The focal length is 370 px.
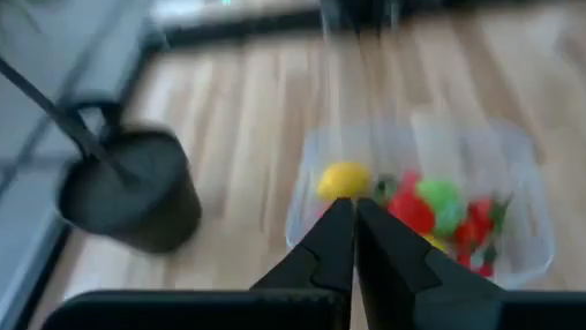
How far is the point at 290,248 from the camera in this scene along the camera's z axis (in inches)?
14.77

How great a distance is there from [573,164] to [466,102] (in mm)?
135

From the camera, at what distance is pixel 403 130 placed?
43.1cm

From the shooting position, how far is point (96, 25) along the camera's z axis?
2608 millimetres

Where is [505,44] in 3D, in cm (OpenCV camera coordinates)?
(29.3, -16.6, 48.3)

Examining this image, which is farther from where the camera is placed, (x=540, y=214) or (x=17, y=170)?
(x=17, y=170)

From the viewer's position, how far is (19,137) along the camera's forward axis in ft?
6.66

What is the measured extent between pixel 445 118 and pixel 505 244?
0.540 feet

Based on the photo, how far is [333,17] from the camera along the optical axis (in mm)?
571

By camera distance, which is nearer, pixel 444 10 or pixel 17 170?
pixel 444 10

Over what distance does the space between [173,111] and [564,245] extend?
49.6cm

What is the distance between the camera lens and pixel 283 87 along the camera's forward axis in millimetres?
528

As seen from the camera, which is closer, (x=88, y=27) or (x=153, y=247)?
(x=153, y=247)

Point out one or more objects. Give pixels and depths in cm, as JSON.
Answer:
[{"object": "tupperware", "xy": [417, 212], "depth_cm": 30.9}]

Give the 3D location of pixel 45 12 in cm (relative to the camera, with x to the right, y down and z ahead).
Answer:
(-181.7, -113.0, 286.3)

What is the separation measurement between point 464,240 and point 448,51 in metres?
0.30

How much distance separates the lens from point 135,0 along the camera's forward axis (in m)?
2.73

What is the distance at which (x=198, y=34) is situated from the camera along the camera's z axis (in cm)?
63.9
